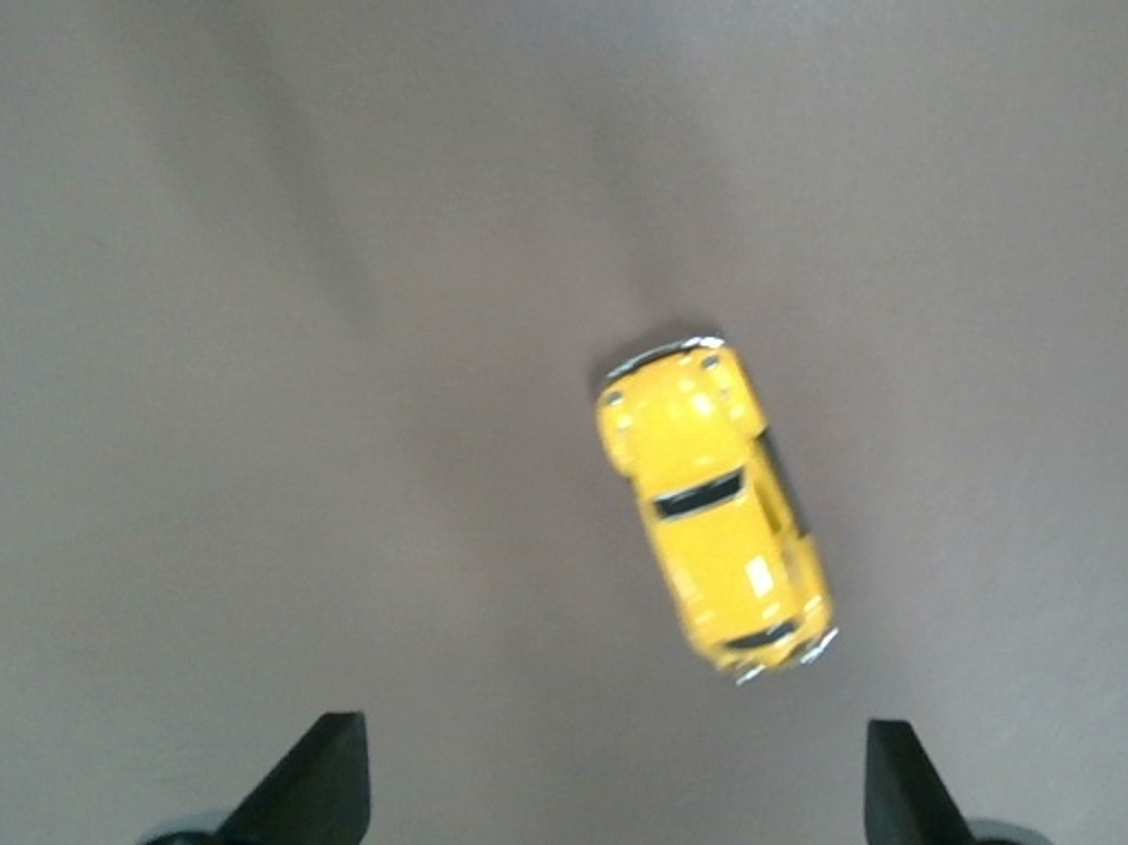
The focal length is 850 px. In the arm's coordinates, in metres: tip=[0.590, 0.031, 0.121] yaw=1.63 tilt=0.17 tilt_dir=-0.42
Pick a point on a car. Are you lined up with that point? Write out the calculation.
Car: at (715, 506)
Where the gripper would land: (664, 549)
Offset right in the image: about 0.015 m
Offset up in the image: about 0.014 m
Image right, in the arm's axes = (cos(yaw), sin(yaw)) = (cos(1.63), sin(1.63)) = (-0.059, 0.998)
Image up, in the arm's axes = (-sin(yaw), cos(yaw)) = (-0.998, -0.059)
Move = offset right * image right + offset up * image up = 0.015 * (-0.059, 0.998) + 0.014 * (-0.998, -0.059) = (-0.015, 0.014) m
New position = tip + move = (0.590, 0.031) + (-0.015, 0.014) = (0.575, 0.045) m
Length of the move = sqrt((-0.015)^2 + 0.014^2) = 0.021 m
Lined up (within 0.02 m)? 0.021 >= 0.02, so no
